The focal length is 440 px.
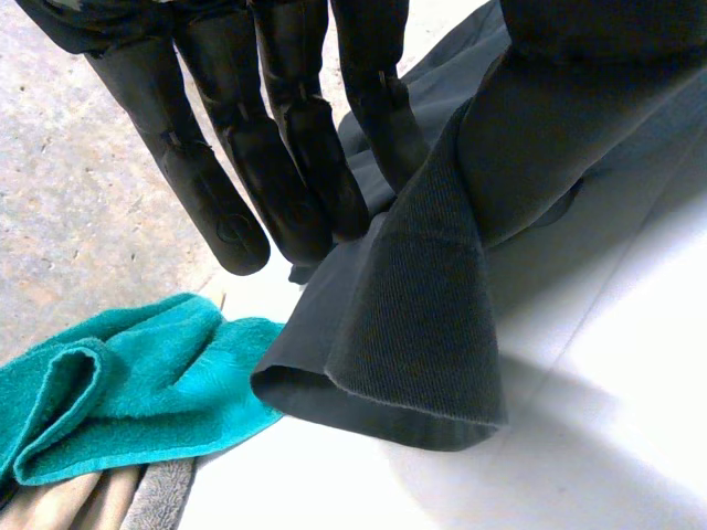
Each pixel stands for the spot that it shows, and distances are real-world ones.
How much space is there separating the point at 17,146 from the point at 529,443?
61.1 cm

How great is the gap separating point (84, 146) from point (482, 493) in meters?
0.59

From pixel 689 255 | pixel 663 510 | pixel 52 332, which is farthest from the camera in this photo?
pixel 52 332

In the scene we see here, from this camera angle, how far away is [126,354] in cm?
33.0

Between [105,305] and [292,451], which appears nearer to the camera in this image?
[292,451]

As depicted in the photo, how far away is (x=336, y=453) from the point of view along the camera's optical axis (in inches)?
8.74

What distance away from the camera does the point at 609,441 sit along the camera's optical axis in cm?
14.1

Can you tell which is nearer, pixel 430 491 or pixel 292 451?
pixel 430 491

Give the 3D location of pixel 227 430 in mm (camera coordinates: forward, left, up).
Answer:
(288, 85, -108)

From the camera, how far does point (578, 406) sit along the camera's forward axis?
15.5 centimetres

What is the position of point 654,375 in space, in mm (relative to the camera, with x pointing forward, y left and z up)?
(144, -101, -36)

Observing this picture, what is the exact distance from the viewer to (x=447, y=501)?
167mm

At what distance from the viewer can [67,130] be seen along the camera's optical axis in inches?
20.65

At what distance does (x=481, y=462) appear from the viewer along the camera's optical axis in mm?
168

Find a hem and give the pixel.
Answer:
(377, 388)

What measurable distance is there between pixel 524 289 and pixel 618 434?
0.08 metres

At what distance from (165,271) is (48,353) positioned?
269 millimetres

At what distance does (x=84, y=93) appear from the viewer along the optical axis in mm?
528
